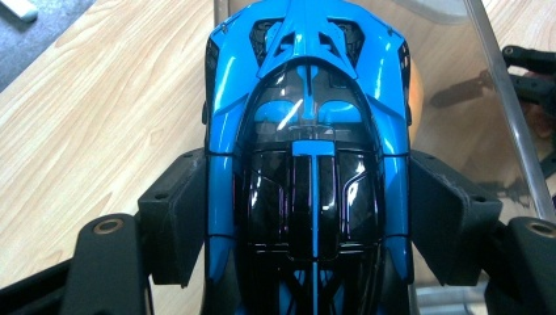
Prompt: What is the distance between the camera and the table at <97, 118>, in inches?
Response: 12.5 in

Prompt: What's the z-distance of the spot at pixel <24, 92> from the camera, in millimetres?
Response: 333 mm

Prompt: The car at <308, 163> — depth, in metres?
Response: 0.074 m

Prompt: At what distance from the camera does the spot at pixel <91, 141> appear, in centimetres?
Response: 31.0 cm

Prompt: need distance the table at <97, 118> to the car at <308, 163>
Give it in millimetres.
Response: 324 mm

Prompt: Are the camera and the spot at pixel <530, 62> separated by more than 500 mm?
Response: no

